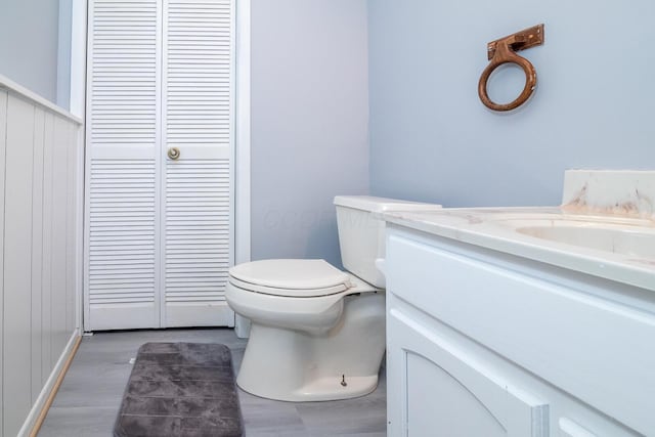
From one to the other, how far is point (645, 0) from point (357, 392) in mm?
1448

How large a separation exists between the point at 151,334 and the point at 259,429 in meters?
1.13

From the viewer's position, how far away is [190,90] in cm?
250

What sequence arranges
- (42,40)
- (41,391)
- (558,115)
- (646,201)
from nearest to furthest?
(646,201) → (558,115) → (41,391) → (42,40)

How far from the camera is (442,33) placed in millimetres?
1780

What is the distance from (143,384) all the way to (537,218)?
152 centimetres

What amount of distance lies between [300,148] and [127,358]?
1.22 meters

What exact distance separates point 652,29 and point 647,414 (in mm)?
861

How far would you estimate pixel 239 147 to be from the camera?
2428 mm

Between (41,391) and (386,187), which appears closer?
(41,391)

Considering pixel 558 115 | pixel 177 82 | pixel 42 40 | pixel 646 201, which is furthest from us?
pixel 177 82

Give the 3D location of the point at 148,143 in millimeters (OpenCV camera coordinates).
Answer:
(-882, -369, 2484)

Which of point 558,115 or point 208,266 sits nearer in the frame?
point 558,115

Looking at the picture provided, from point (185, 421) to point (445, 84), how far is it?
1415 mm

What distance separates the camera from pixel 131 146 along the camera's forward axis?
247cm

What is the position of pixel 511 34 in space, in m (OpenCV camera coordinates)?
(0.52, -0.52, 1.42)

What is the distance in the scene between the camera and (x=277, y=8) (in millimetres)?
2426

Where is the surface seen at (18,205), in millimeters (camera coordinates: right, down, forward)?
(-833, -36, 1359)

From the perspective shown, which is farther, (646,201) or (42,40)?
(42,40)

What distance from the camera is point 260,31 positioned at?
2.42m

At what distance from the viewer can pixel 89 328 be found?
2465 mm

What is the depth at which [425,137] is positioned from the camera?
6.28 feet

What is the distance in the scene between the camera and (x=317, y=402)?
1773 mm
